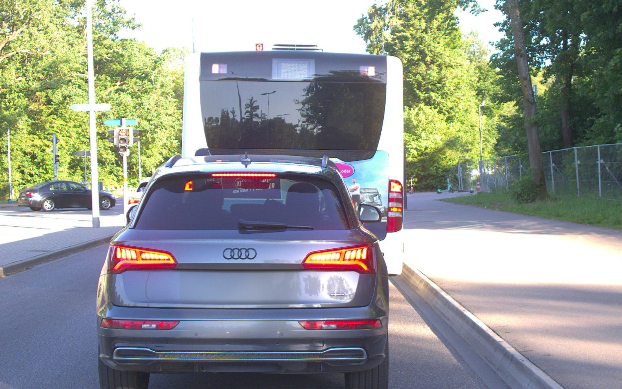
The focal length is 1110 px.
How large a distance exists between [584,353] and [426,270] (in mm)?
6994

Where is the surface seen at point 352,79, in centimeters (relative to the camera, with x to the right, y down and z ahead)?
(48, -123, 1238)

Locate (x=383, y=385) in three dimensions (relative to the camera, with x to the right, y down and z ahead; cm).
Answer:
(48, 124, 708)

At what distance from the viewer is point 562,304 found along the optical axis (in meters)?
11.3

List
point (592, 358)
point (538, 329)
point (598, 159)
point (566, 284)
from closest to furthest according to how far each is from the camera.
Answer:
point (592, 358) < point (538, 329) < point (566, 284) < point (598, 159)

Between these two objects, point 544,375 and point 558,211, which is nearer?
point 544,375

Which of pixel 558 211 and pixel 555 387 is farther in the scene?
pixel 558 211

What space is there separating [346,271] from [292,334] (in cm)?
50

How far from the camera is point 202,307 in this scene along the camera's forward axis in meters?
6.53

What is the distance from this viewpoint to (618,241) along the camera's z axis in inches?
779

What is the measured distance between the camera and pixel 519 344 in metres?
8.90

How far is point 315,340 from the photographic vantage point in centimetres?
652

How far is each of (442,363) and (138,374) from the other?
3211 mm

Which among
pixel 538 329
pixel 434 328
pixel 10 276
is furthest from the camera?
pixel 10 276

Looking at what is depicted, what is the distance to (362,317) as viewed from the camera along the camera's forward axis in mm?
6600

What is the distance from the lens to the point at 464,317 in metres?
11.0

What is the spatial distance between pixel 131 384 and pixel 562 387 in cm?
277

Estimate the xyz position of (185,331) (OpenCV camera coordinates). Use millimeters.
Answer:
(-717, 811, 6454)

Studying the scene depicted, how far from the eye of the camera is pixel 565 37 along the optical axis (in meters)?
47.3

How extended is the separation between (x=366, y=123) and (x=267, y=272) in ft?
19.3

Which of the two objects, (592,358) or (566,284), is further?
(566,284)

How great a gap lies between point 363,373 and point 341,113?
6.05 meters

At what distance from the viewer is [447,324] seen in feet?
37.3
